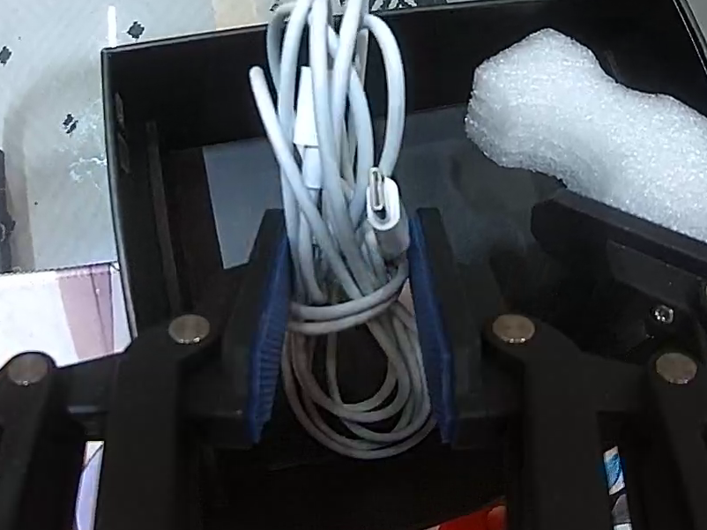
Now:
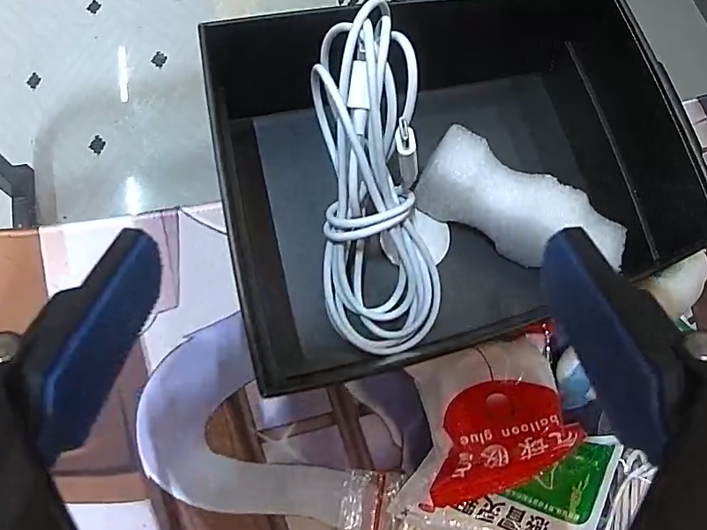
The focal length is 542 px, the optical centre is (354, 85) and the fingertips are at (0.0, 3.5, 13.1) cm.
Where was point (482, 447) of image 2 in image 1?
out of view
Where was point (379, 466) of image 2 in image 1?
out of view
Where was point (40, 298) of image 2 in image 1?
out of view
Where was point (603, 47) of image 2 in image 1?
[654, 58]
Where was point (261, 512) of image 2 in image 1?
out of view
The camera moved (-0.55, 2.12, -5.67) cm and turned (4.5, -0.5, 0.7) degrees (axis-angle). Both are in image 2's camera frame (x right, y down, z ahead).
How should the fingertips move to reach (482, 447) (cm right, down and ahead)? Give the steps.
In image 1: out of view, so can't triangulate
Depth by eye ≈ 14.5 cm
Right of the camera ≈ 4.2 cm
Down from the camera ≈ 11.8 cm
From the fingertips = (right, down, depth) - fingertips = (4.2, 11.8, 14.5) - (0.0, 3.5, 13.1) = (4.2, 8.3, 1.4) cm
Between the fingers? no
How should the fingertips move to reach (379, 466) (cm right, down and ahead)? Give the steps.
In image 1: out of view, so can't triangulate
Depth by eye ≈ 16.9 cm
Right of the camera ≈ 1.0 cm
Down from the camera ≈ 14.4 cm
From the fingertips = (right, down, depth) - fingertips = (1.0, 14.4, 16.9) - (0.0, 3.5, 13.1) = (1.0, 10.9, 3.8) cm
Between the fingers? no
